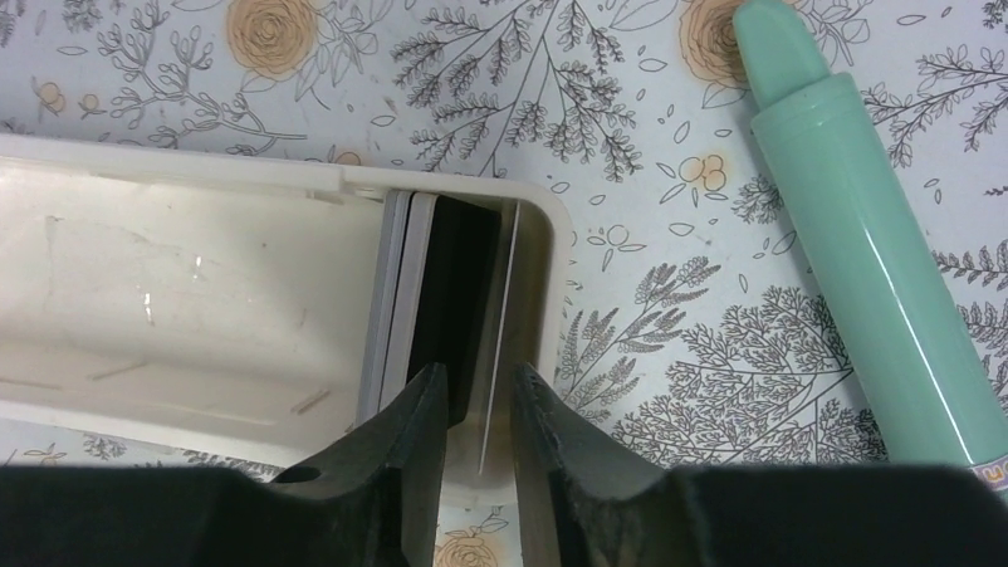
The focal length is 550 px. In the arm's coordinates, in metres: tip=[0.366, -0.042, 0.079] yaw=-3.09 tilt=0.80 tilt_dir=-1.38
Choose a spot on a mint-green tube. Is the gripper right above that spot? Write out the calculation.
Mint-green tube: pixel (943, 424)
Spot straight below the gripper: (498, 344)
Error right in the picture ≈ 0.146 m
Error up in the picture ≈ -0.023 m
Picture right, in the arm's axes = (cos(yaw), sin(yaw)) = (cos(-3.09), sin(-3.09)) = (-0.999, -0.052)
Picture up, in the arm's axes = (-sin(yaw), cos(yaw)) = (0.052, -0.999)
Move = error right * picture right + error up * picture up = 0.146 * (-0.999, -0.052) + (-0.023) * (0.052, -0.999) = (-0.147, 0.015) m
Goal = tip + move = (0.366, -0.042) + (-0.147, 0.015) = (0.219, -0.027) m
Distance to move = sqrt((-0.147)^2 + 0.015^2) = 0.148 m
Lined up (within 0.02 m)? 0.148 >= 0.02, so no
